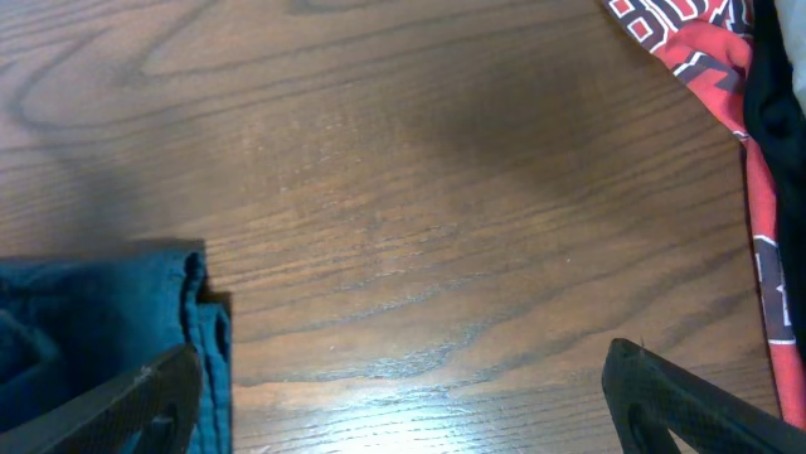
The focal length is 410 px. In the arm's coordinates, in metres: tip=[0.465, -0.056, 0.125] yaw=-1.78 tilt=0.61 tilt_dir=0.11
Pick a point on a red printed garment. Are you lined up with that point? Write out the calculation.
Red printed garment: at (686, 46)
Going straight down, the gripper lands at: (452, 325)
Offset right in the picture ≈ 0.118 m
Offset up in the picture ≈ 0.138 m
Picture right, in the arm's axes = (cos(yaw), sin(yaw)) = (cos(-1.78), sin(-1.78)) = (-0.208, -0.978)
Picture up, in the arm's axes = (-sin(yaw), cos(yaw)) = (0.978, -0.208)
Move = offset right × picture right + offset up × picture up = 0.118 × (-0.208, -0.978) + 0.138 × (0.978, -0.208) = (0.110, -0.144) m
Goal = tip + move = (0.465, -0.056) + (0.110, -0.144) = (0.575, -0.200) m
Distance to move = √(0.110² + (-0.144)²) = 0.181 m
Lined up (within 0.02 m)? 0.181 ≥ 0.02, so no
